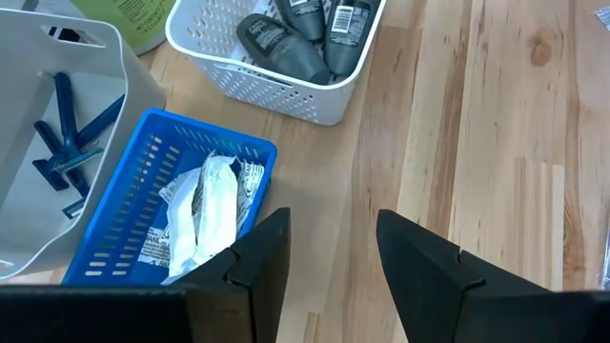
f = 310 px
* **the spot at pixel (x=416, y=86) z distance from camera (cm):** 29
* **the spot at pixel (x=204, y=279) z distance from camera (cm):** 6
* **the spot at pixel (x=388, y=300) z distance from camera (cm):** 24
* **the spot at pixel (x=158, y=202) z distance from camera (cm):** 27
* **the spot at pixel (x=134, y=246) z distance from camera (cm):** 26
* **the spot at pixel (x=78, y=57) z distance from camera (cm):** 29
